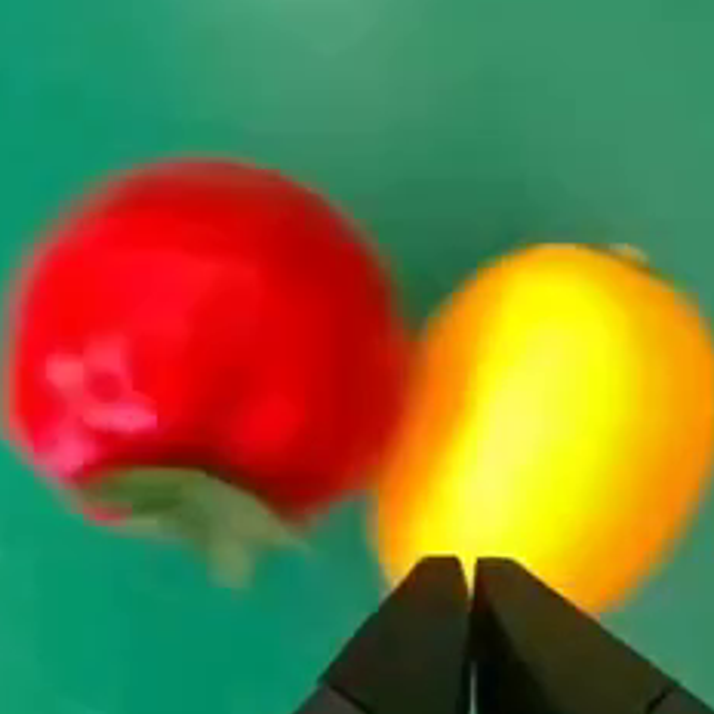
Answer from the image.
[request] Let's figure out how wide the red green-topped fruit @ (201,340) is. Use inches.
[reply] 2.6 in
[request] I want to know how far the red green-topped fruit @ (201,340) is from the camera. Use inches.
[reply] 5.9 in
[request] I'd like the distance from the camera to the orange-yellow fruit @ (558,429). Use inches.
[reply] 6.5 in
